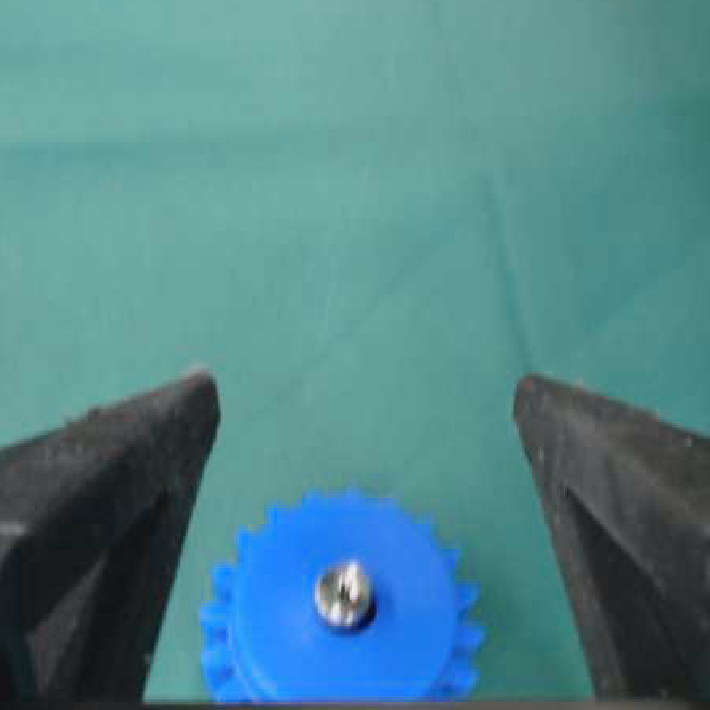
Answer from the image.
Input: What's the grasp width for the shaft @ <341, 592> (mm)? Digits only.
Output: 12
